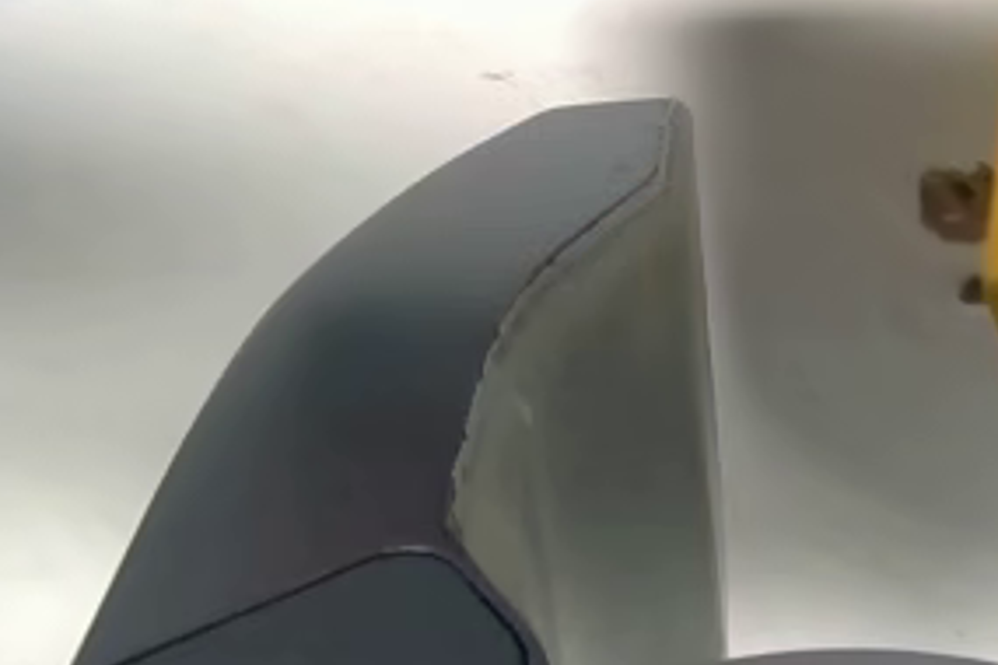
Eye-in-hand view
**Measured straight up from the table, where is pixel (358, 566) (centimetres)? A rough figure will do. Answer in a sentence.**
It's 9 cm up.

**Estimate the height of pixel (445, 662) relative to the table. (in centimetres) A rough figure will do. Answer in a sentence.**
It's 10 cm up.

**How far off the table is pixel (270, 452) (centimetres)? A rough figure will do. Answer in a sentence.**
Its height is 8 cm.

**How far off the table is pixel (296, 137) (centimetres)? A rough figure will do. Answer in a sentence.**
It's 0 cm up.

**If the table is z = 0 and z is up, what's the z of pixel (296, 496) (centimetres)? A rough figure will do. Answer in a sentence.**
It's 9 cm up.

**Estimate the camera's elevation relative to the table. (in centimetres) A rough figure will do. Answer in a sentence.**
The camera is at 13 cm.

